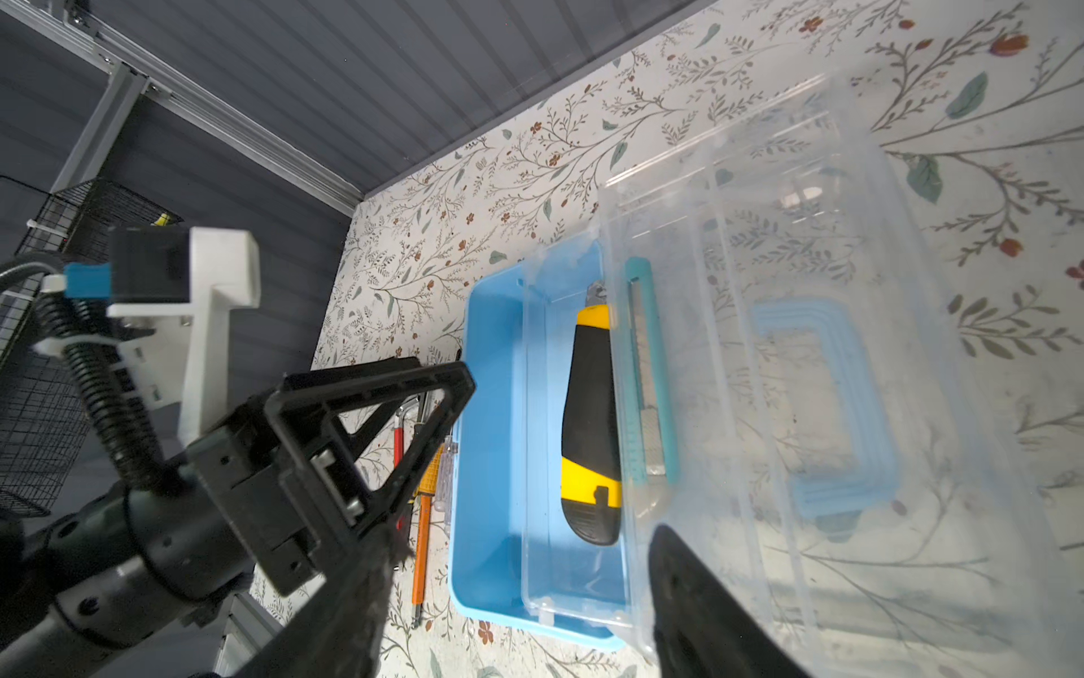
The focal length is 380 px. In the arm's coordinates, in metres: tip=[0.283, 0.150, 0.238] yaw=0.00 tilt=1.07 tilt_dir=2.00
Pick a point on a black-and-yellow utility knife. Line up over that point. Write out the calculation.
Black-and-yellow utility knife: pixel (589, 429)
Going straight down, the gripper lands at: (721, 534)
Gap right in the picture ~ -0.046 m
Gap up in the picture ~ 0.057 m
Picture right, in the arm's axes = (cos(yaw), sin(yaw)) = (cos(0.00), sin(0.00)) = (1.000, 0.000)
Picture up, in the arm's axes = (-sin(yaw), cos(yaw)) = (0.000, 1.000)
Move = gap right * picture right + gap up * picture up = -0.046 * (1.000, 0.000) + 0.057 * (0.000, 1.000) = (-0.046, 0.057) m
Goal = tip + move = (0.283, 0.150) + (-0.046, 0.057) = (0.237, 0.207) m
Length of the move = sqrt((-0.046)**2 + 0.057**2) = 0.073 m
Lined up already (within 0.02 m)? 0.073 >= 0.02, so no
